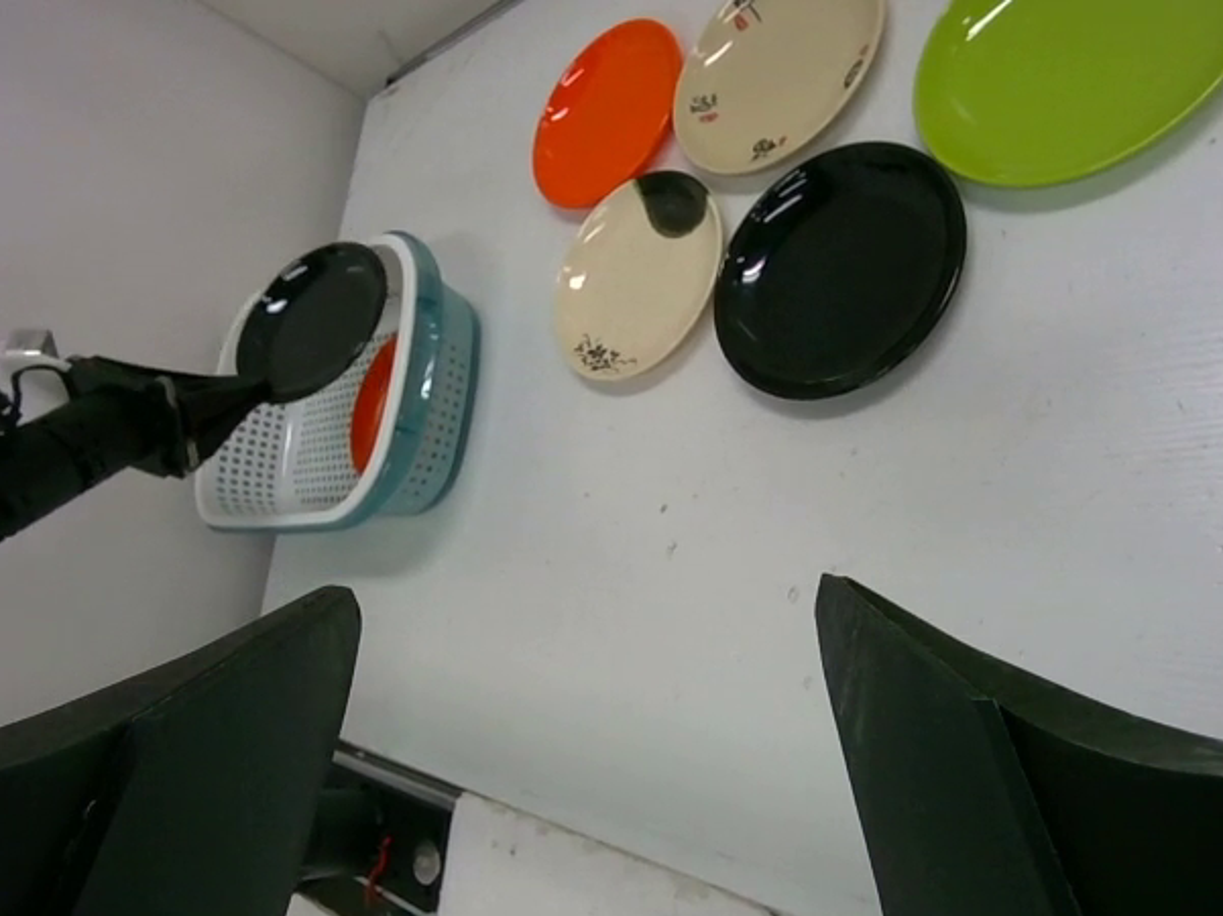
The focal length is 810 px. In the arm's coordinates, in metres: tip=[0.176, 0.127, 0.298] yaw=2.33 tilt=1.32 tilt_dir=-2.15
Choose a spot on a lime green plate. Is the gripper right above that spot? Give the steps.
Lime green plate: pixel (1038, 92)
Spot straight below the gripper: (1036, 701)
Gap right in the picture ~ 0.059 m
Gap up in the picture ~ 0.286 m
Picture right, in the arm's axes = (cos(yaw), sin(yaw)) = (cos(2.33), sin(2.33)) = (-0.688, 0.725)
Picture up, in the arm's axes = (-sin(yaw), cos(yaw)) = (-0.725, -0.688)
Move = gap right * picture right + gap up * picture up = 0.059 * (-0.688, 0.725) + 0.286 * (-0.725, -0.688) = (-0.248, -0.154) m
Target = tip + move = (0.176, 0.127) + (-0.248, -0.154) = (-0.072, -0.027) m
Distance to move = sqrt((-0.248)**2 + (-0.154)**2) = 0.292 m
Lined up (within 0.02 m)? 0.292 >= 0.02, so no
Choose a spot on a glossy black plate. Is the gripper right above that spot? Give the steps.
Glossy black plate: pixel (839, 275)
Spot straight below the gripper: (1036, 701)
Gap right in the picture ~ -0.056 m
Gap up in the picture ~ 0.233 m
Picture right, in the arm's axes = (cos(yaw), sin(yaw)) = (cos(2.33), sin(2.33)) = (-0.688, 0.725)
Picture up, in the arm's axes = (-sin(yaw), cos(yaw)) = (-0.725, -0.688)
Move = gap right * picture right + gap up * picture up = -0.056 * (-0.688, 0.725) + 0.233 * (-0.725, -0.688) = (-0.130, -0.201) m
Target = tip + move = (0.176, 0.127) + (-0.130, -0.201) = (0.046, -0.074) m
Distance to move = sqrt((-0.130)**2 + (-0.201)**2) = 0.239 m
Lined up (within 0.02 m)? 0.239 >= 0.02, so no
